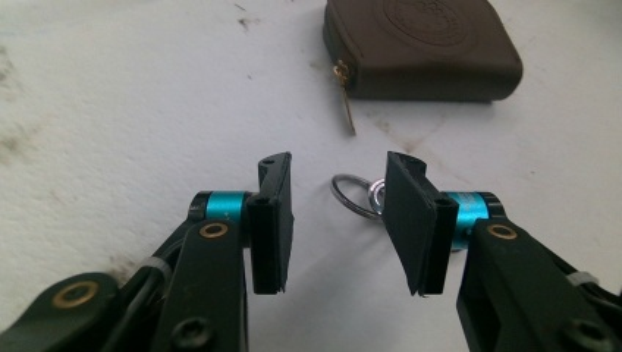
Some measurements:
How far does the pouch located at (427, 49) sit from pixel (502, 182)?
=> About 7.8 centimeters.
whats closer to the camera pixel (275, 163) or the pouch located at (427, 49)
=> Pixel (275, 163) is closer to the camera.
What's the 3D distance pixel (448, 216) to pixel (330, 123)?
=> Roughly 9.3 centimeters in a straight line.
